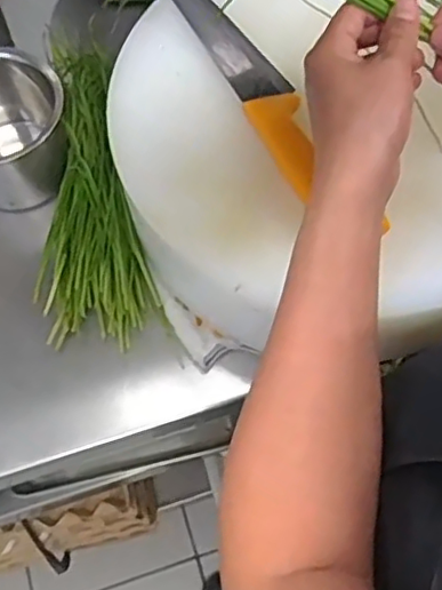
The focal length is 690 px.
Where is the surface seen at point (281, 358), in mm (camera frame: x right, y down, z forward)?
(31, 32, 352)

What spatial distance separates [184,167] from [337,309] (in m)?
0.204

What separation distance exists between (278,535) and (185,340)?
0.259 metres

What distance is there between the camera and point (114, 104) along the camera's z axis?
0.543 meters

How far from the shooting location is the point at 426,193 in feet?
1.674

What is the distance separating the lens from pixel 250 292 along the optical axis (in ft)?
1.567

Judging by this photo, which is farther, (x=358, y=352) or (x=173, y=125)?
(x=173, y=125)

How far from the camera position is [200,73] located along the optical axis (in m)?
0.547

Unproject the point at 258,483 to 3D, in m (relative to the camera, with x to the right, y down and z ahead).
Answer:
(0.018, 0.088, 0.328)

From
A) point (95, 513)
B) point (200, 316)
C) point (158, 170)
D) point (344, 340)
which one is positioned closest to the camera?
point (344, 340)

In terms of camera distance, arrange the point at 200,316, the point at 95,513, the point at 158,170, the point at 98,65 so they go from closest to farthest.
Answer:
the point at 158,170
the point at 200,316
the point at 98,65
the point at 95,513

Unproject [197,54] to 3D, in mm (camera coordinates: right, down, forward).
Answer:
(-19, -193, 554)

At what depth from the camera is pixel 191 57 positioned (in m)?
0.554

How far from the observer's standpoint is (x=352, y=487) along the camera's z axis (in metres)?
0.340

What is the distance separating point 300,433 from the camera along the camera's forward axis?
1.117 ft

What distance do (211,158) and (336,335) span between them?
0.212m

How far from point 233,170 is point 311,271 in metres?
0.175

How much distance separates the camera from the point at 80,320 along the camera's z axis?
0.562 meters

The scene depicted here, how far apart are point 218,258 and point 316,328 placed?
0.475 feet

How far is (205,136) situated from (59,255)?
0.538ft

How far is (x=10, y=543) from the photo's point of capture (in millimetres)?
928

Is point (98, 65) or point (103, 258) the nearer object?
point (103, 258)

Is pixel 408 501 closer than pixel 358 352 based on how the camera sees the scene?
Yes
